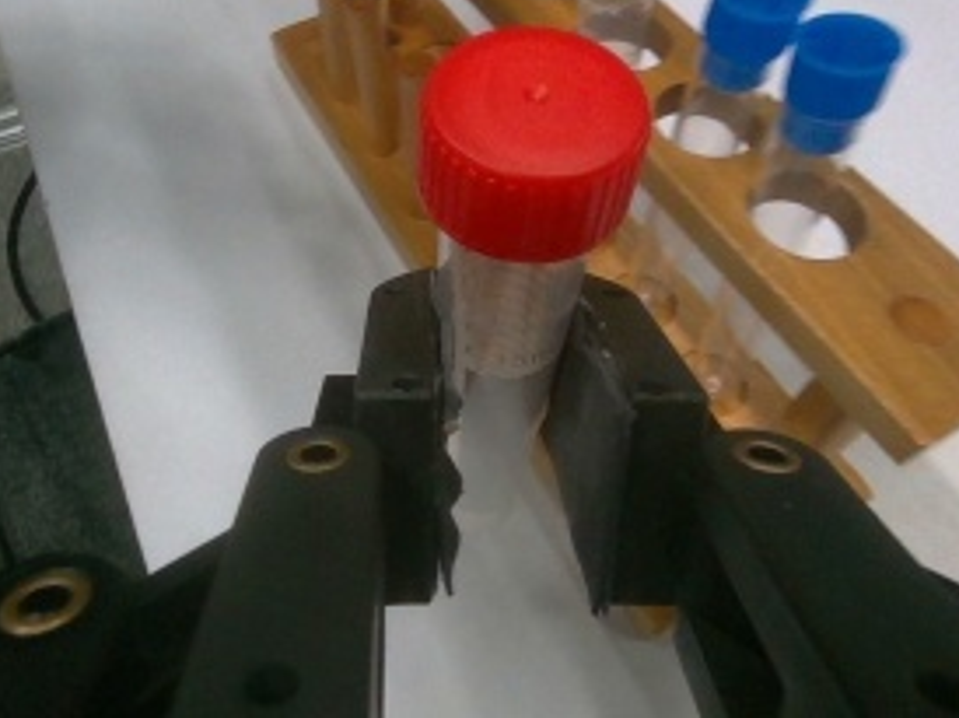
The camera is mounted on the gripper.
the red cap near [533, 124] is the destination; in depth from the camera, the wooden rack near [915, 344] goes closer
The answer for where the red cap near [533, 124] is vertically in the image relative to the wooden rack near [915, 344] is up.
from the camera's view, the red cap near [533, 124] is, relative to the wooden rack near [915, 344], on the left.
